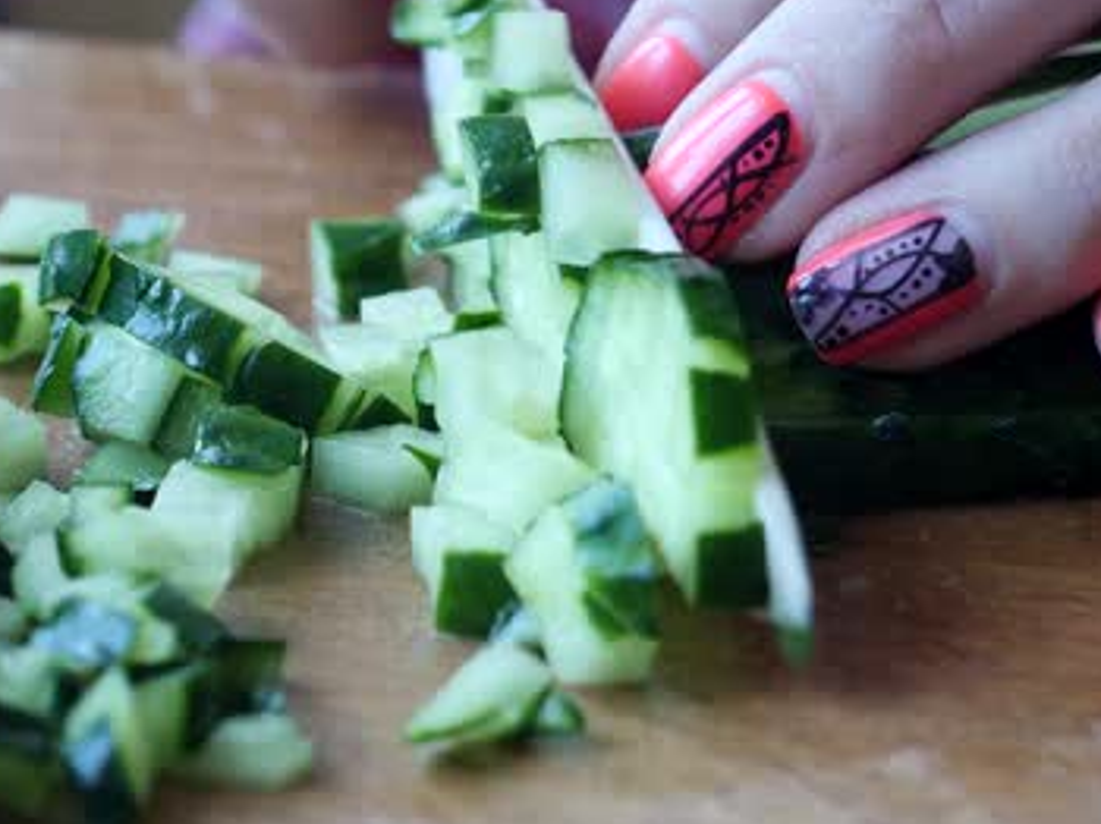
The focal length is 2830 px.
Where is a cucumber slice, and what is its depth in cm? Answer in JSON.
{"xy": [674, 416], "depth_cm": 22.5}
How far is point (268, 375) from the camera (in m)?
0.254
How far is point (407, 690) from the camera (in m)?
0.230
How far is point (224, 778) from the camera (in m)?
0.218
